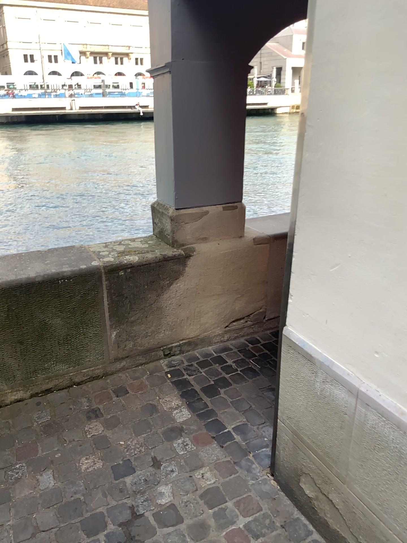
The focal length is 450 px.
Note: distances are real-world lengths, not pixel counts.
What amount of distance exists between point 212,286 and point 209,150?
0.82 meters

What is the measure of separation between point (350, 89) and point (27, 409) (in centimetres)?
212

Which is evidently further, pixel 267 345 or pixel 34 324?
pixel 267 345

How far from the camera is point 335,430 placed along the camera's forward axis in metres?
1.47

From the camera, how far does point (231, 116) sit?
100 inches

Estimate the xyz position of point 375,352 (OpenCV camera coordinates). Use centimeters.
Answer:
(49, 25, 129)

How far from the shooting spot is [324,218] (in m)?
1.40

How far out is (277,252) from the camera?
115 inches

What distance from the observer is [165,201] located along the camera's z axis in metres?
2.70

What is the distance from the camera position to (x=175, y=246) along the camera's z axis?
2684 millimetres

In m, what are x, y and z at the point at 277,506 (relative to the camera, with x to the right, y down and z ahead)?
(0.29, 0.94, 1.76)

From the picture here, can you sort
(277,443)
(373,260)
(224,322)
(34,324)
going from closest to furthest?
(373,260) → (277,443) → (34,324) → (224,322)

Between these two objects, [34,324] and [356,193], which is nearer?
[356,193]

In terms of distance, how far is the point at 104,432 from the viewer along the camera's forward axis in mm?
2176

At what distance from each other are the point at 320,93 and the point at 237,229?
1490mm

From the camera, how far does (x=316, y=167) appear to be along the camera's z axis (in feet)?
4.63

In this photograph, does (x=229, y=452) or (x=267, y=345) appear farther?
(x=267, y=345)

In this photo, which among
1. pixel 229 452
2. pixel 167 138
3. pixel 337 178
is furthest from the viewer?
pixel 167 138

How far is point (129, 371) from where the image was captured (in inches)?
104

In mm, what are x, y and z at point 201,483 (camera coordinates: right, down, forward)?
(-5, 908, 1879)

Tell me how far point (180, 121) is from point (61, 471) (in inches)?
71.1

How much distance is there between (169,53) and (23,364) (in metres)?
1.79

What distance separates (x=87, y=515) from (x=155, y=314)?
115cm
